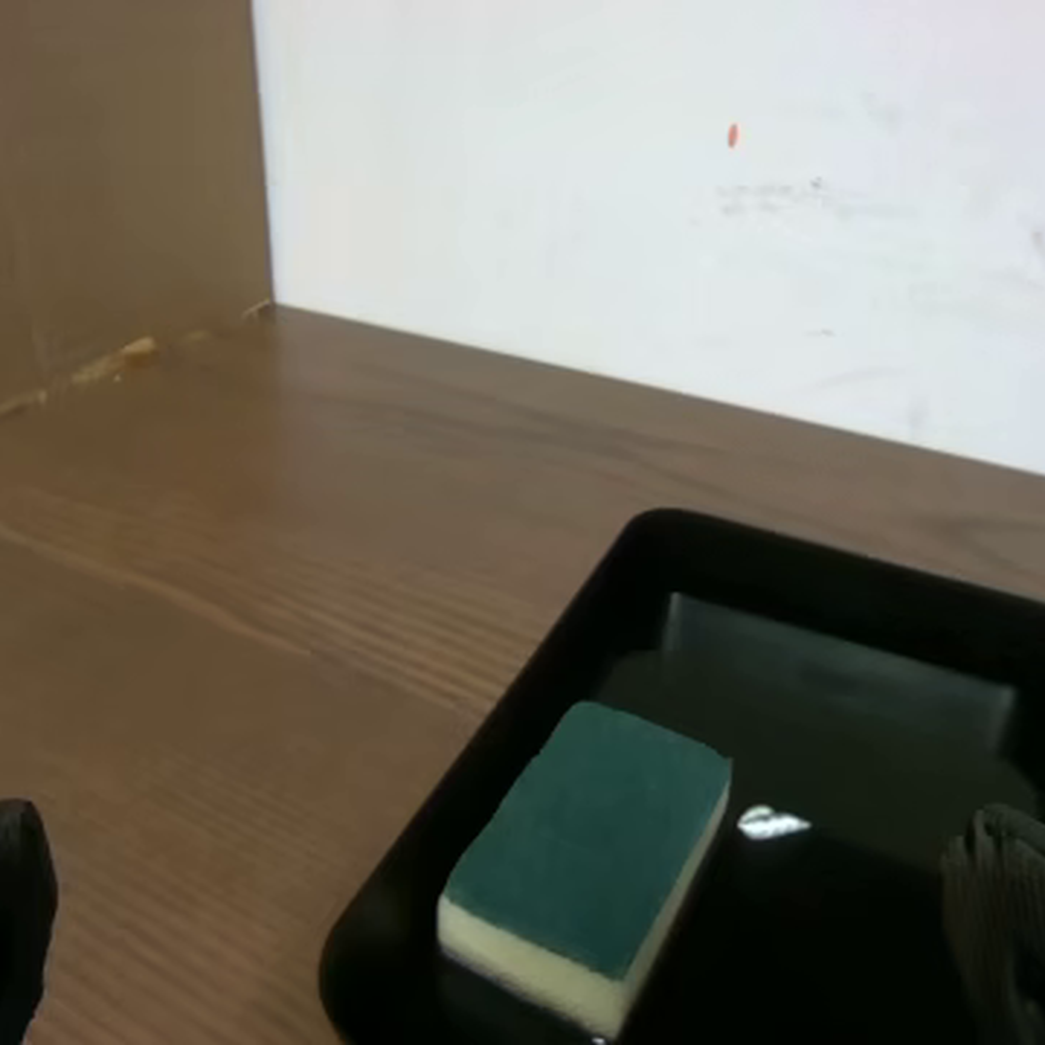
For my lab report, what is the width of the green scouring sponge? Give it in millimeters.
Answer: 58
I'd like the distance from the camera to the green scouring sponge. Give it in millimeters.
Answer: 266
